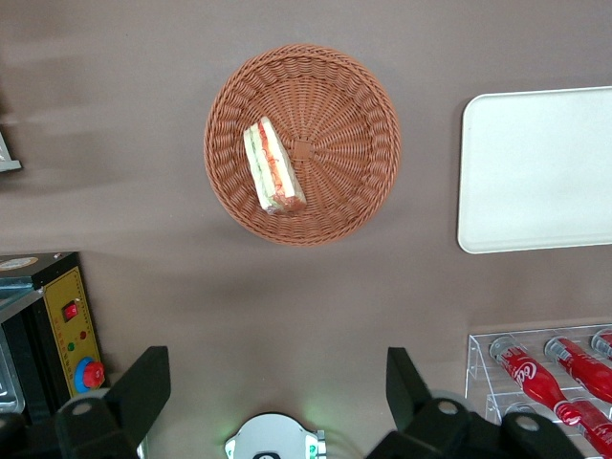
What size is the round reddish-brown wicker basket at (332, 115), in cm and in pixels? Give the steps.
Actual size ≈ 29.1 cm
Opposite edges: (302, 44), (302, 245)
Apparent size = 245 − 44 = 201 px
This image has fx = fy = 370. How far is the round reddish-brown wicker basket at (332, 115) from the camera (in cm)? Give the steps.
Distance from the camera = focal length × actual size ÷ apparent size = 370 × 29.1 ÷ 201 = 53.6 cm
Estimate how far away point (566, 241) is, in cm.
65.7
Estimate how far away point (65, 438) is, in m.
0.092
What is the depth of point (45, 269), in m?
0.555
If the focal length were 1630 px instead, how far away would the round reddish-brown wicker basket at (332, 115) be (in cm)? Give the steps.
Distance from the camera = focal length × actual size ÷ apparent size = 1630 × 29.1 ÷ 201 = 236.0 cm
